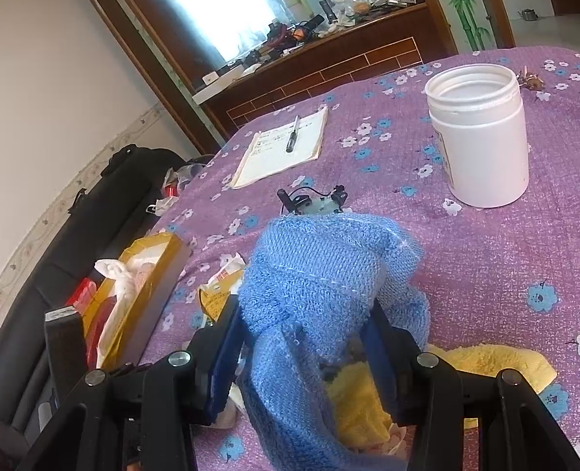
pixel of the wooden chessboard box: Not in this picture.
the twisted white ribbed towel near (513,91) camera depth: Twisted white ribbed towel not visible.
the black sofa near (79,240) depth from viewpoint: 112.4 cm.
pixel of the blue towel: (329,278)
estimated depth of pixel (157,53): 137.7 cm.
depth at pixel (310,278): 9.8 cm.
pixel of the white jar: (478,139)
